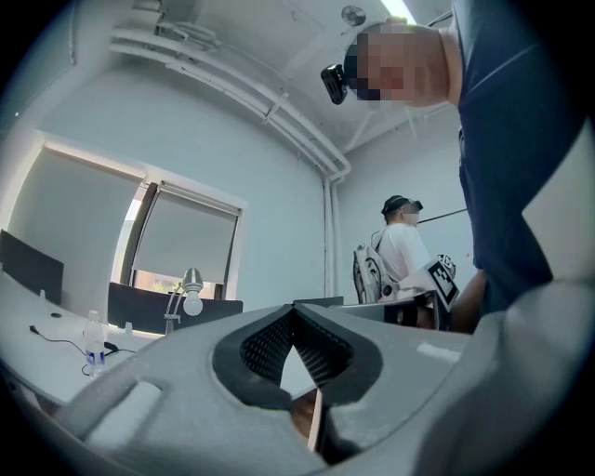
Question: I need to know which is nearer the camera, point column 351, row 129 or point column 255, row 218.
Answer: Point column 255, row 218.

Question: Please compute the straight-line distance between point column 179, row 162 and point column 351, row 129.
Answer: 256.0 centimeters.

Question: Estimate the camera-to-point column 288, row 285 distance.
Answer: 123.9 centimeters.

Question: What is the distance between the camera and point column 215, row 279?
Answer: 101.7 centimeters.

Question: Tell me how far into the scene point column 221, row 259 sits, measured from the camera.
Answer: 108.7 centimeters.

